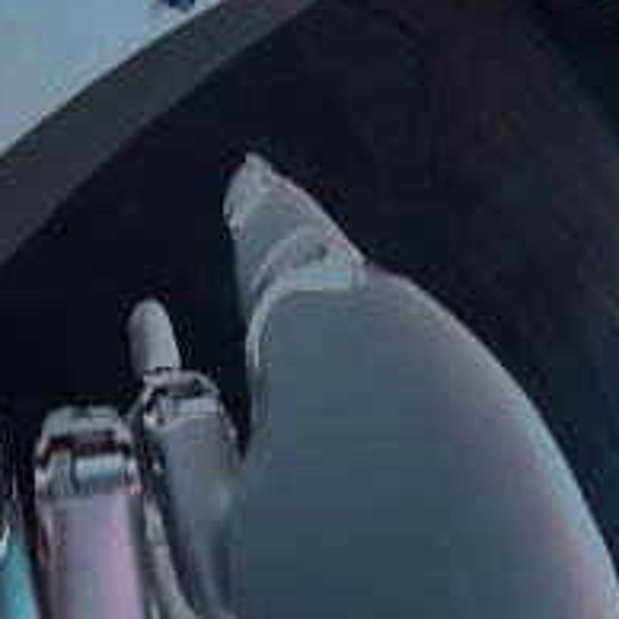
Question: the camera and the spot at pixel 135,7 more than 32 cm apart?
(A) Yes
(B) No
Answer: B

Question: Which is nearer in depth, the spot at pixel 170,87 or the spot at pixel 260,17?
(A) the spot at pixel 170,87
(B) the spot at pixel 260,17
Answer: A

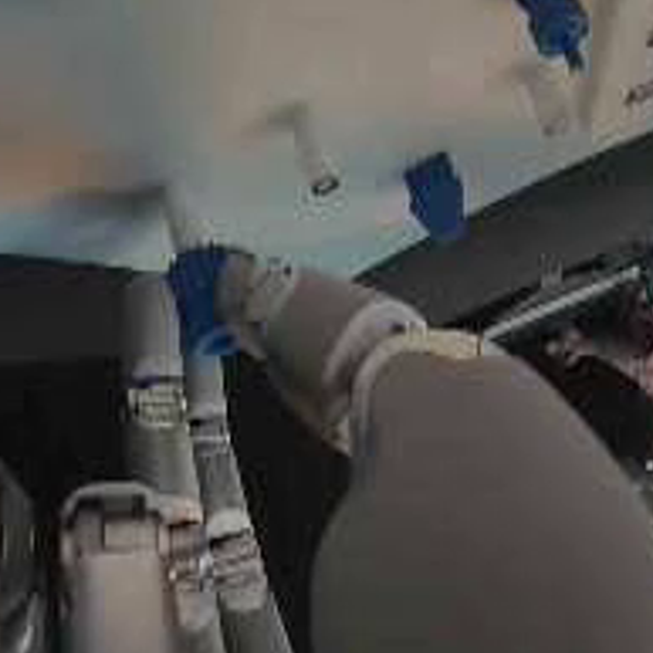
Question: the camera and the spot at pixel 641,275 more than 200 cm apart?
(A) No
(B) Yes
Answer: A

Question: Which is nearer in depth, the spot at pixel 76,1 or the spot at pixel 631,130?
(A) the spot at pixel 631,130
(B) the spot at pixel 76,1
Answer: B

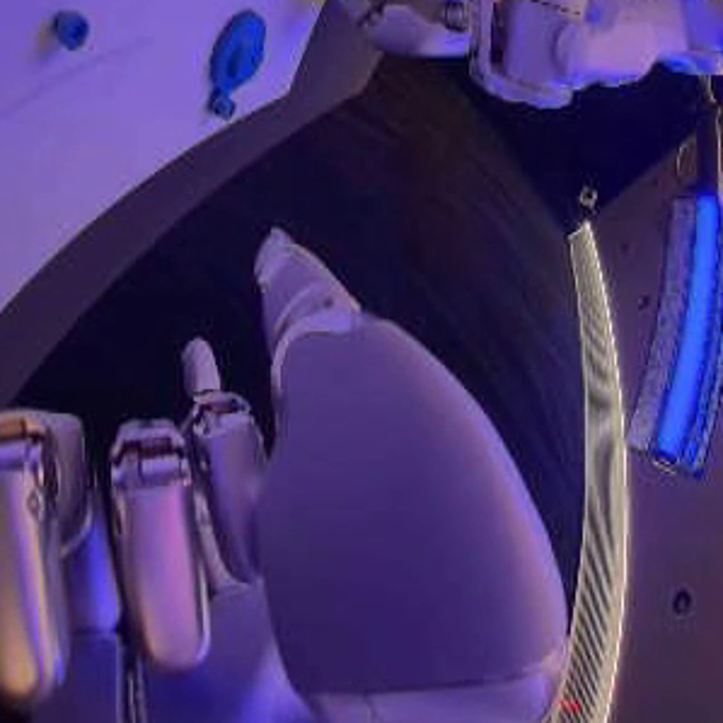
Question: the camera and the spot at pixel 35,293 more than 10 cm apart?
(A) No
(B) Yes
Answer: B

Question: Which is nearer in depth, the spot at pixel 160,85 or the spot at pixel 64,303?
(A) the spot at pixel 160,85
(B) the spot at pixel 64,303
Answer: A

